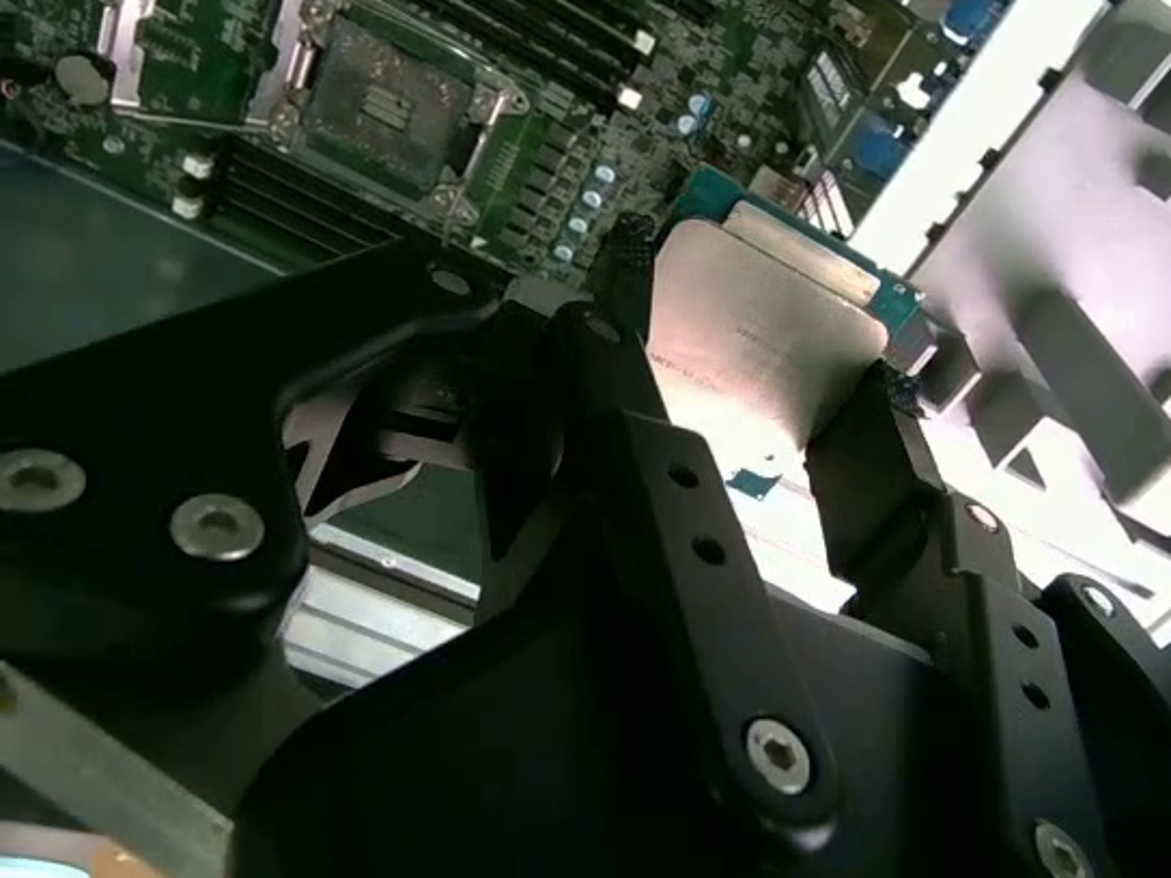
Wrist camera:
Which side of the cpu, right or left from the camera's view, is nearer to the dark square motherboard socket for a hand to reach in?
left
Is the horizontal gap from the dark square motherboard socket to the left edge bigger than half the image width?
no
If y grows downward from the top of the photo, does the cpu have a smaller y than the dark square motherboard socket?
no
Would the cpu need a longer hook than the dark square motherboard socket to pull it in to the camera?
no
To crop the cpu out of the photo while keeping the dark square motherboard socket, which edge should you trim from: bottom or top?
bottom
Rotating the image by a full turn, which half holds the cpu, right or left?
right
